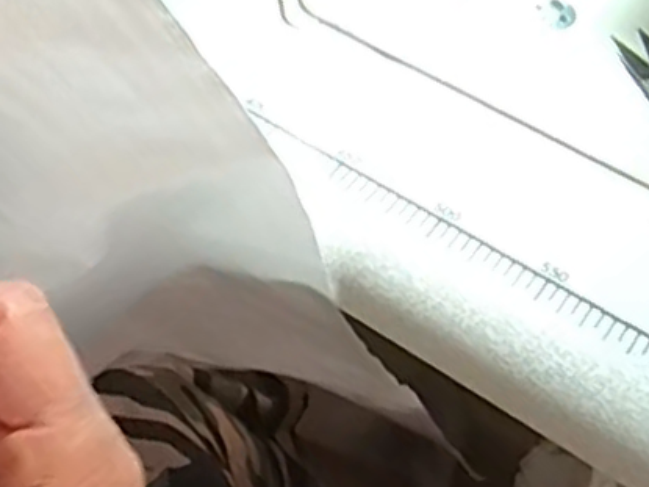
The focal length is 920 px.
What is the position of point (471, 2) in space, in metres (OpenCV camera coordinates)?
(0.072, -0.118, 0.450)

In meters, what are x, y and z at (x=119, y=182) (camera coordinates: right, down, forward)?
(-0.068, -0.020, 0.309)

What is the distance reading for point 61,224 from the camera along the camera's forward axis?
327mm

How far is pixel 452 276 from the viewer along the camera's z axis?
0.36m

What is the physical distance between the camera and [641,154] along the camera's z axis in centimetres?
39.2

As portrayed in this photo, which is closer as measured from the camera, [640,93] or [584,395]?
[584,395]

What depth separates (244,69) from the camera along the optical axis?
42.1 cm

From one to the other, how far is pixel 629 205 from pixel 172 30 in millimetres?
211

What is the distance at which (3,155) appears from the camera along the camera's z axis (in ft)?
0.94

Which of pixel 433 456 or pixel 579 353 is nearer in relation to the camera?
pixel 579 353

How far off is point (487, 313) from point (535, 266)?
0.03 meters

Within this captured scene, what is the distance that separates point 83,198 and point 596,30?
26.0 centimetres

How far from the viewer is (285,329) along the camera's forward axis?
48.2 centimetres

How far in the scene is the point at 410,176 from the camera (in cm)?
38.8

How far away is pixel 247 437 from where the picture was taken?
2.007 ft

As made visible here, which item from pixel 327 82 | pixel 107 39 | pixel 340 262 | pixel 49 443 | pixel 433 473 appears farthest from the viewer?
pixel 433 473

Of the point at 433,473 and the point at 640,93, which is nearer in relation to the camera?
the point at 640,93

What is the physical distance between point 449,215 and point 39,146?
0.17 metres

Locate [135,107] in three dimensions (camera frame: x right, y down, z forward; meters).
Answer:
(-0.056, -0.040, 0.278)

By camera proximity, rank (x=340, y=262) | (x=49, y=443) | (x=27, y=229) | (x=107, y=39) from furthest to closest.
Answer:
(x=340, y=262) → (x=27, y=229) → (x=107, y=39) → (x=49, y=443)

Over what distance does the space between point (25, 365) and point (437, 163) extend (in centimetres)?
24.1

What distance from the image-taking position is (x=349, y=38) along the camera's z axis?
0.44 meters

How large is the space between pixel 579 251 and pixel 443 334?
0.211ft
